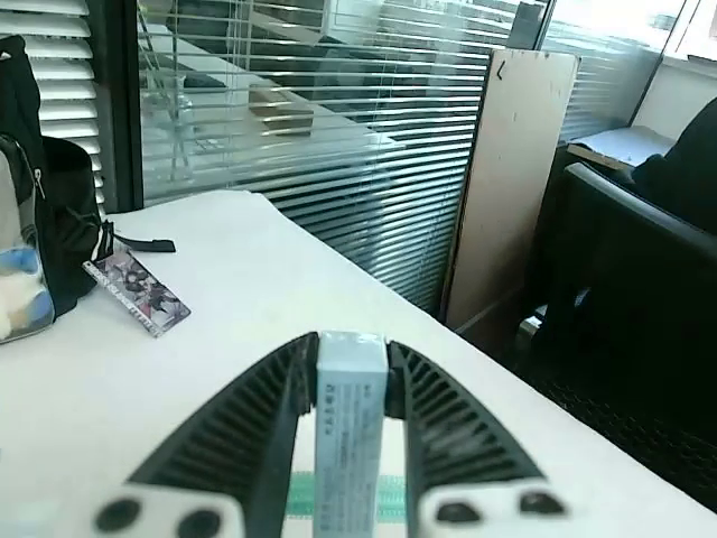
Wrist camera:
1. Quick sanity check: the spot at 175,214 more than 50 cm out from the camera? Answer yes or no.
Yes.
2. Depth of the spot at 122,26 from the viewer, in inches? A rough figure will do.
Looks like 23 in.
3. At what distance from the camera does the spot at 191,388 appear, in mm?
Maybe 446 mm.
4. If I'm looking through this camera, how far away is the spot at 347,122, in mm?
About 967 mm.
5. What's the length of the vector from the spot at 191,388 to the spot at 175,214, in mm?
The distance is about 329 mm.
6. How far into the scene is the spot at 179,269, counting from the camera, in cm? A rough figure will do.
Around 59 cm.
